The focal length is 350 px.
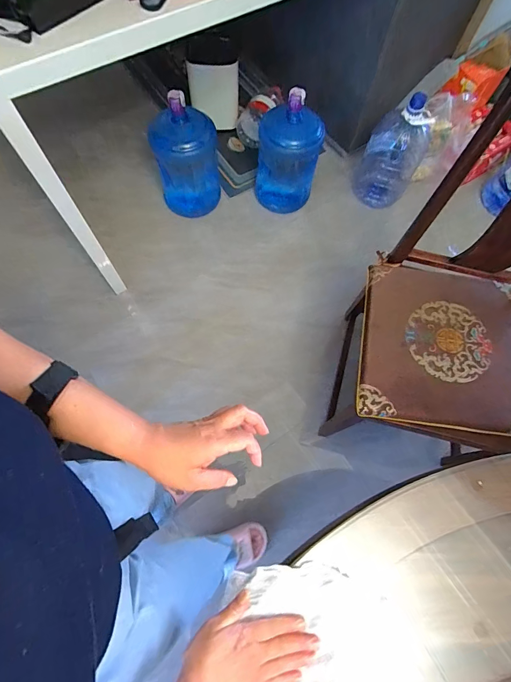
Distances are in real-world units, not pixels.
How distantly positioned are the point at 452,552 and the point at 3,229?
1.997 metres

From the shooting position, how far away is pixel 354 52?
1.408 m

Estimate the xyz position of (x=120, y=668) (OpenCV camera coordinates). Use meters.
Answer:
(-0.150, 0.364, 0.388)

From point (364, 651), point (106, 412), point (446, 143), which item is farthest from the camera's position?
point (446, 143)

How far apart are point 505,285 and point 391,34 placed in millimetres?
1022

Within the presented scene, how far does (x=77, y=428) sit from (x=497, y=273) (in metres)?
1.035

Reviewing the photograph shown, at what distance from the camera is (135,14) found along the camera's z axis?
0.759 metres

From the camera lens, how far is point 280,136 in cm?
137.7

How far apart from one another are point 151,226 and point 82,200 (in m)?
0.324

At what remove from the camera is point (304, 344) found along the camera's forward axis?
1376 mm

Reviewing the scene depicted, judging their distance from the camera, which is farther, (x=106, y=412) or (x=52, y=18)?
(x=52, y=18)

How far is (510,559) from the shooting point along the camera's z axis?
49.3cm

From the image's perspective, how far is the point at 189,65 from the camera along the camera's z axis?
59.88 inches

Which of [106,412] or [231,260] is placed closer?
[106,412]

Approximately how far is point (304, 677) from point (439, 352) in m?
0.740

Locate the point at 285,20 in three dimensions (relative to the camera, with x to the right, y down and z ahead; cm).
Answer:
(11.8, -124.6, 135.8)

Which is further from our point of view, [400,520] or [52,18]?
[52,18]

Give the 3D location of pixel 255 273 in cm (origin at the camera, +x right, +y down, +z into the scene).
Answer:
(0.1, -29.9, 154.1)

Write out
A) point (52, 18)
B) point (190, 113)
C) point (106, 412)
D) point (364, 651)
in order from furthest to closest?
point (190, 113)
point (52, 18)
point (364, 651)
point (106, 412)

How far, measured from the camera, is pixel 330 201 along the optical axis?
1.650m

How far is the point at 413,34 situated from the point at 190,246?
1158mm

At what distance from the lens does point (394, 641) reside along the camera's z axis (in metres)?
0.460

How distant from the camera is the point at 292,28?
139.2cm
